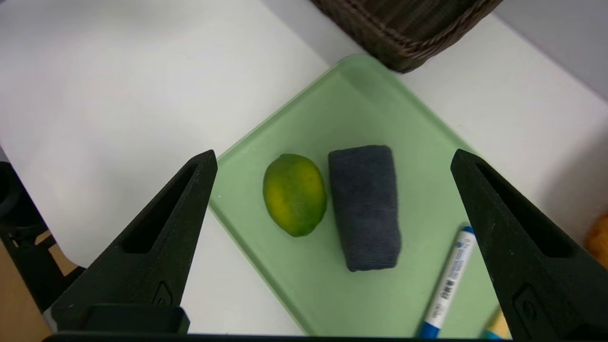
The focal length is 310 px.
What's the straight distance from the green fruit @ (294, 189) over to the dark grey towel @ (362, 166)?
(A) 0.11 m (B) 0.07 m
(B)

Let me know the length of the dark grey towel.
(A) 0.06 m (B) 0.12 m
(B)

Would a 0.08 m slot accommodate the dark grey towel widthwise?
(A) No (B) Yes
(B)

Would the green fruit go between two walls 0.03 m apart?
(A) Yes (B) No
(B)

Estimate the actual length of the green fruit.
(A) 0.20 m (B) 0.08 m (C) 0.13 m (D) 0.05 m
(B)

